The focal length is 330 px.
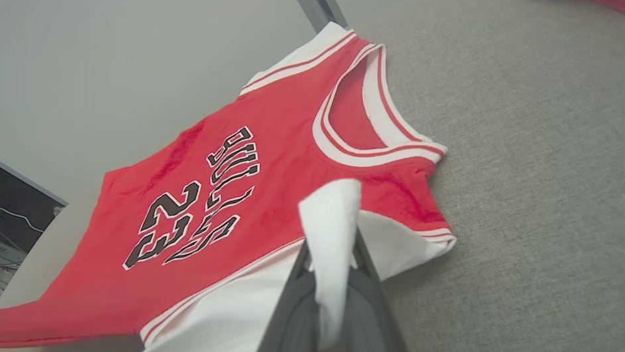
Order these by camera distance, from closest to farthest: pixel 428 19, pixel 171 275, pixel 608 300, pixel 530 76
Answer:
pixel 608 300, pixel 530 76, pixel 171 275, pixel 428 19

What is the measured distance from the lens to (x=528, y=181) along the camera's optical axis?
16.3 centimetres

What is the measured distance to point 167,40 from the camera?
759 mm

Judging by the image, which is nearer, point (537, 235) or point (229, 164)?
point (537, 235)

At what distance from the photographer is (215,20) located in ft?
2.40

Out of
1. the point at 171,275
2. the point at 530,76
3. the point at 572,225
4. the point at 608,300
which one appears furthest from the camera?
the point at 171,275

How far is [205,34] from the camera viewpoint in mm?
749

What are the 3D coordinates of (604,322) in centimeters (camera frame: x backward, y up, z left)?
(-11.4, -5.6, -11.2)

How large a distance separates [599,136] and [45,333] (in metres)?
0.36

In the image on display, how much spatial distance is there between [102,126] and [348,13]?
2.269 feet

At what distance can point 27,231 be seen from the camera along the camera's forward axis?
1456mm

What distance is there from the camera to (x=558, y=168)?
15.8 cm

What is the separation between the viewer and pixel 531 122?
182 millimetres

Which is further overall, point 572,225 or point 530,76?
point 530,76

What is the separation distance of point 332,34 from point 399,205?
0.841 feet

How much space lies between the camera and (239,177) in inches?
11.61

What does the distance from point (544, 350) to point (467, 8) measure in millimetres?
287

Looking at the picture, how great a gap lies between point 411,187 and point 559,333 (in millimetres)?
97

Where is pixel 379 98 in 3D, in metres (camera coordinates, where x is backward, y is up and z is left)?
(-0.267, 0.063, -0.054)

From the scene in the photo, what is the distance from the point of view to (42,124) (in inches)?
35.26

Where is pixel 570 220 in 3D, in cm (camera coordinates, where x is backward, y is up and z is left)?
(-14.1, -2.0, -11.8)

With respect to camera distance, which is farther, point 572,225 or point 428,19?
point 428,19

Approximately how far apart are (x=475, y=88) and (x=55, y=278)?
0.47 m
